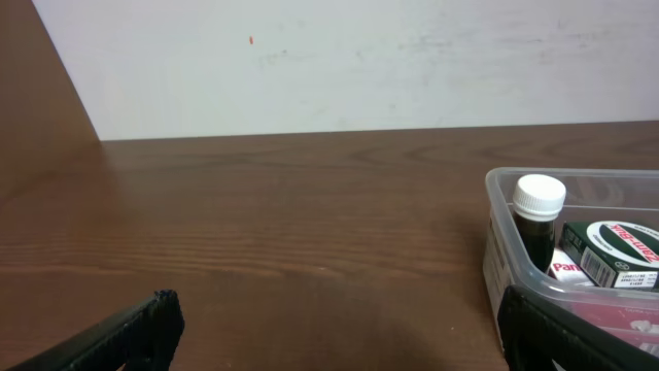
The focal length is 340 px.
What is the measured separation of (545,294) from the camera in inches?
7.05

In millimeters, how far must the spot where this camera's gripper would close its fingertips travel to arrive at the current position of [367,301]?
211

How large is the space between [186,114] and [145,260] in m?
0.343

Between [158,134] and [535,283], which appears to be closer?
[535,283]

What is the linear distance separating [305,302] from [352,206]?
149mm

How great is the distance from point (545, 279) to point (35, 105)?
0.724 metres

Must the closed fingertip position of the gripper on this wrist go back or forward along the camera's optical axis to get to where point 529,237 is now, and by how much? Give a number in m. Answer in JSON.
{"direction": "forward", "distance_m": 0.134}

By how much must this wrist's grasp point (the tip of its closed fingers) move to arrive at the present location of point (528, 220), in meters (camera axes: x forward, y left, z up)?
(0.130, -0.134, 0.011)

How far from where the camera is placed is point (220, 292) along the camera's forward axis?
313 mm

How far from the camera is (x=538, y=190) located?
0.220 metres

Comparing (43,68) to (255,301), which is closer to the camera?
(255,301)

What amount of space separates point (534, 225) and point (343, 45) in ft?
1.358

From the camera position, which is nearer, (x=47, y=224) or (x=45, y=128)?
(x=47, y=224)

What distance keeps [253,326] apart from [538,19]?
56.2 centimetres

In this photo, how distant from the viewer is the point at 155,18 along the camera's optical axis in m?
0.532

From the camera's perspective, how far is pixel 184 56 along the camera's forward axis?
1.840ft

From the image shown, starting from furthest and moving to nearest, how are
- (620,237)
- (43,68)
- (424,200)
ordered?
(43,68)
(424,200)
(620,237)

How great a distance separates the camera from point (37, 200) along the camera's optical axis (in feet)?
1.582

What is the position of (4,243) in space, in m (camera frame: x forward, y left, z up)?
(0.400, 0.396, -0.069)

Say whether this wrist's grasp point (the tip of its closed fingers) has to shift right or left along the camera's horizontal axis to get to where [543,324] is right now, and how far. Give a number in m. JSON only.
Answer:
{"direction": "right", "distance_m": 0.050}

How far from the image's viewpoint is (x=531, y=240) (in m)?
0.230

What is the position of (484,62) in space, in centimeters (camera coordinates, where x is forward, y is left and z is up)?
(52.9, -24.1, 19.8)

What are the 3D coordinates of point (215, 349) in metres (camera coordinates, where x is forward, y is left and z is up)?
(0.263, 0.093, -0.129)

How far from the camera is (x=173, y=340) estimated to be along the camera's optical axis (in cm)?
9.1

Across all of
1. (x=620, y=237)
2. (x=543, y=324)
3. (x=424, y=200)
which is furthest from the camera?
(x=424, y=200)

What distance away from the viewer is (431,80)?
55.1 cm

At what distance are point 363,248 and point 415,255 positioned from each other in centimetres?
5.2
